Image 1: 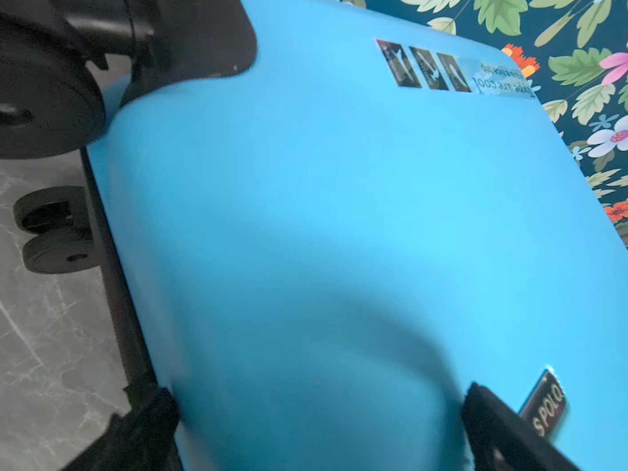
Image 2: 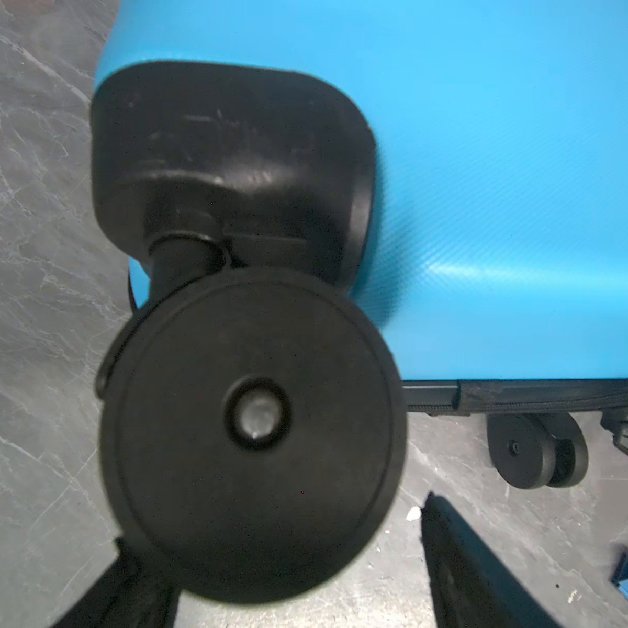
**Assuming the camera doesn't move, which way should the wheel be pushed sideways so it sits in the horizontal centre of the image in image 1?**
right

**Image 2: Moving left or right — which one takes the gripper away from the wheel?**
left

